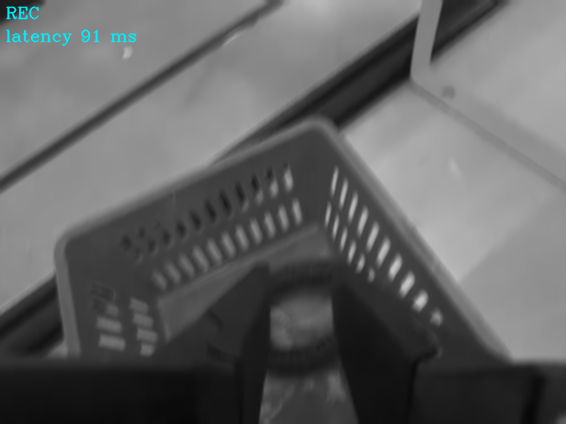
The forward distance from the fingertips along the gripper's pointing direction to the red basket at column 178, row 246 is 49mm.
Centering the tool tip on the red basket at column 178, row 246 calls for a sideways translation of 46mm left.
